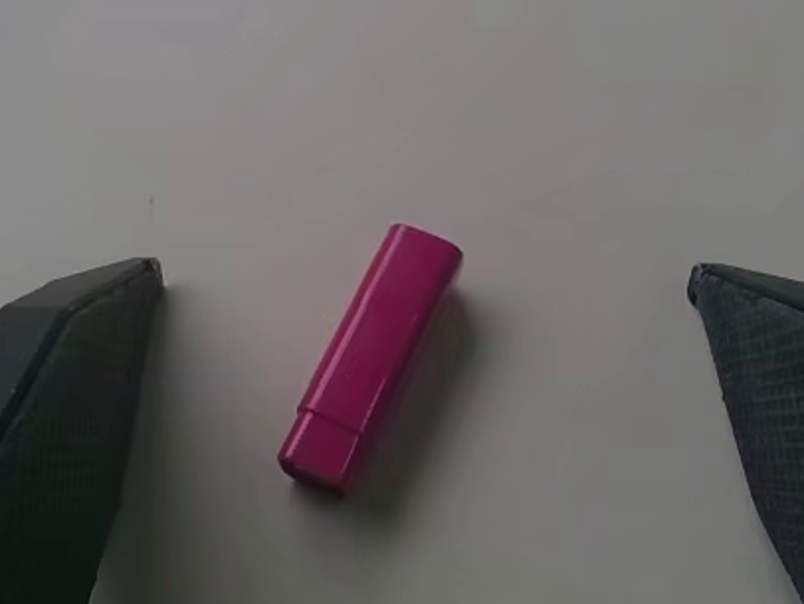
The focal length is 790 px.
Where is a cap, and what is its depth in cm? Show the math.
Location: (371, 355)
Opposite edges: (306, 482), (430, 234)
Span in the image = √((430 - 306)² + (482 - 234)²) = 277 px
Physical span ≈ 3.2 cm
Depth = focal length × physical span / span in the image = 790 × 3.2 / 277 = 9.1 cm
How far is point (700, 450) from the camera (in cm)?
9.4
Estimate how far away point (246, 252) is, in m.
0.104
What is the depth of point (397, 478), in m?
0.091
